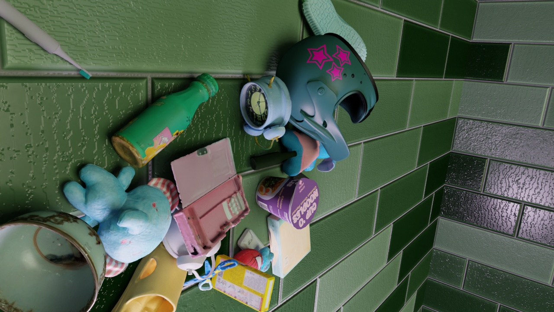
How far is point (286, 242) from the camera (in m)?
1.09
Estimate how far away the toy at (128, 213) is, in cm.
62.9
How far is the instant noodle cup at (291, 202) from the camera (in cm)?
96.8
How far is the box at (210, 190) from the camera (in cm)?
76.7
